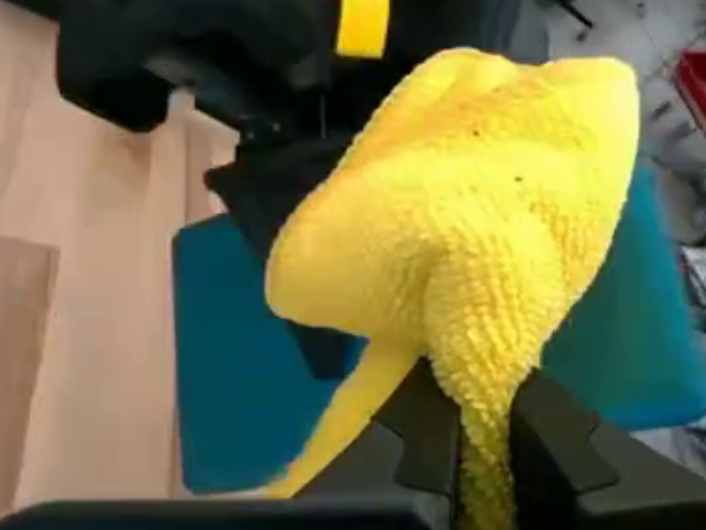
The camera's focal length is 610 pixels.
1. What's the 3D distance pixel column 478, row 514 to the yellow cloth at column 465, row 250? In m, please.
0.035
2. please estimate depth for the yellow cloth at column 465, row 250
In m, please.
0.084
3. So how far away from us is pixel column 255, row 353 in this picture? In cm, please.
22.4
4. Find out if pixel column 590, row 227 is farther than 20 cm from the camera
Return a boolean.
False
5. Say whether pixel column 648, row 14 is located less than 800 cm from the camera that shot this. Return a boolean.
True
